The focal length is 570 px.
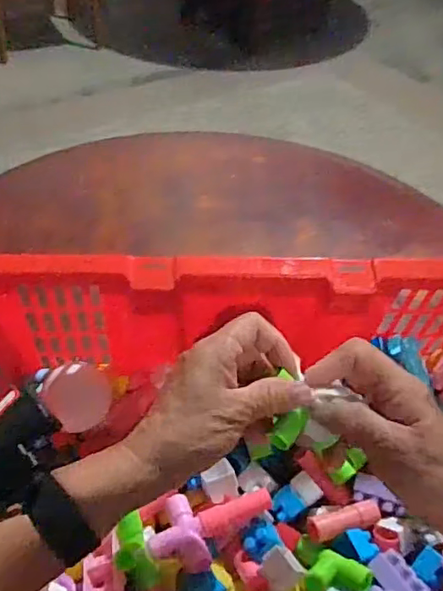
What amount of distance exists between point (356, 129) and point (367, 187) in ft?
4.526

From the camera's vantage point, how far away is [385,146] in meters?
2.066

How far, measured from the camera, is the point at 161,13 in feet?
8.157

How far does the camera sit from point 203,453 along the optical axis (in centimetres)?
31.8

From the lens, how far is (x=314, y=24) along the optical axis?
2531mm

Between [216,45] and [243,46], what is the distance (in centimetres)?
11.5

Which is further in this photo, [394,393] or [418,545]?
[418,545]

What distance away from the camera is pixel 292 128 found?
7.090ft

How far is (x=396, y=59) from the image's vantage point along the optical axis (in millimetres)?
2396

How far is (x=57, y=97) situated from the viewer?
2134 mm

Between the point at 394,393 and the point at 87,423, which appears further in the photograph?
the point at 87,423

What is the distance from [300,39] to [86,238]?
2.072 m

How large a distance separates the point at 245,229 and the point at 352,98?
161.2 cm

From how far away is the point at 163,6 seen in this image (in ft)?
8.103

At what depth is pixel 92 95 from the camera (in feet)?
6.919

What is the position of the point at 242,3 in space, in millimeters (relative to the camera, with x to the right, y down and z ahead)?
(78, -1229, 2463)

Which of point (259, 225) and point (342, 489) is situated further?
point (259, 225)

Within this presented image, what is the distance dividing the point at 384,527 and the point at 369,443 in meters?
0.146

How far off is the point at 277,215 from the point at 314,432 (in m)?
0.546

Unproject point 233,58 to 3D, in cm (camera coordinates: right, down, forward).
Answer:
(4.5, -104.0, 255.7)

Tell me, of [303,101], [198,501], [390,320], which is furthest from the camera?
[303,101]

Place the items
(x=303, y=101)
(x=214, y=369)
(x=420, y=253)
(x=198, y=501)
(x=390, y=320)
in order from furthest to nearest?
1. (x=303, y=101)
2. (x=420, y=253)
3. (x=390, y=320)
4. (x=198, y=501)
5. (x=214, y=369)

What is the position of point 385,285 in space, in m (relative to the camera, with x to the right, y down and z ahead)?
(0.122, -0.007, 0.440)
